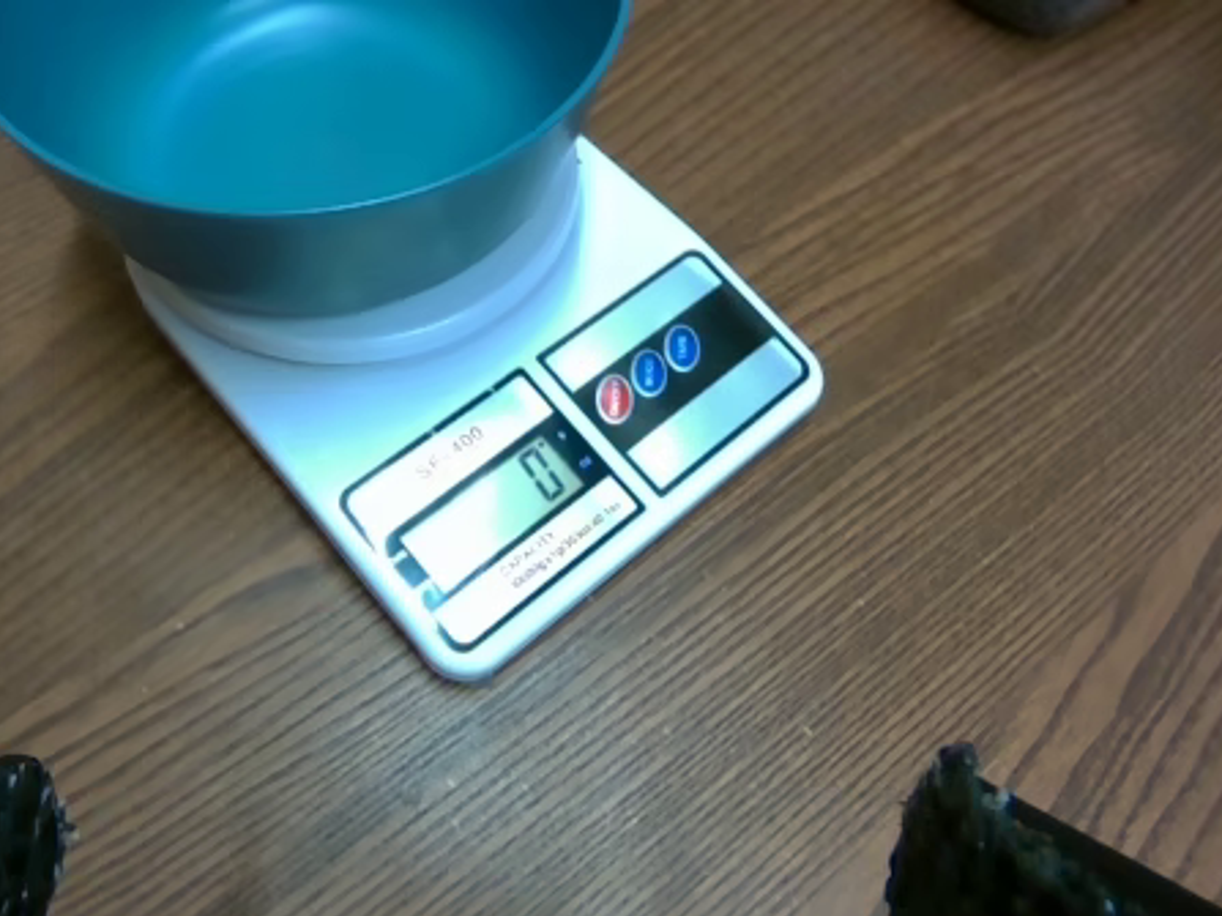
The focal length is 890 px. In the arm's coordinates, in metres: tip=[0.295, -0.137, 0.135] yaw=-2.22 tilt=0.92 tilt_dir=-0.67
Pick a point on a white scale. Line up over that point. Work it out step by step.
White scale: pixel (501, 422)
Spot straight below the gripper: (478, 879)
Gap right in the image ≈ 0.005 m
Gap up in the image ≈ 0.119 m
Image right, in the arm's axes = (cos(yaw), sin(yaw)) = (cos(-2.22), sin(-2.22)) = (-0.605, -0.797)
Image up, in the arm's axes = (-sin(yaw), cos(yaw)) = (0.797, -0.605)
Move = gap right * image right + gap up * image up = 0.005 * (-0.605, -0.797) + 0.119 * (0.797, -0.605) = (0.092, -0.076) m
Goal = tip + move = (0.295, -0.137) + (0.092, -0.076) = (0.387, -0.213) m
Length of the move = sqrt(0.092^2 + (-0.076)^2) = 0.119 m
Lined up before moving (within 0.02 m)? 0.119 >= 0.02, so no
